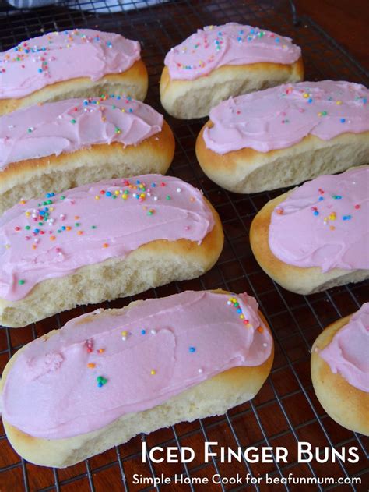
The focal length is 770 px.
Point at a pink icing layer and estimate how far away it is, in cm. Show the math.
Pixel: (228, 49)
Edges: (164, 60), (295, 44)
Apparent size = √((295 − 164)² + (60 − 44)²) = 132 px
Physical size ≈ 11.1 cm
Depth = focal length × physical size / apparent size = 770 × 11.1 / 132 = 64.8 cm
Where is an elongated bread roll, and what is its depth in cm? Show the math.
Pixel: (226, 68)
Edges: (160, 86), (297, 46)
Apparent size = √((297 − 160)² + (86 − 46)²) = 143 px
Physical size ≈ 12.1 cm
Depth = focal length × physical size / apparent size = 770 × 12.1 / 143 = 65.2 cm
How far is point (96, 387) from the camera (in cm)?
47.2
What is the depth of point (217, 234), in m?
0.557
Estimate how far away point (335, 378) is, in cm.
49.9
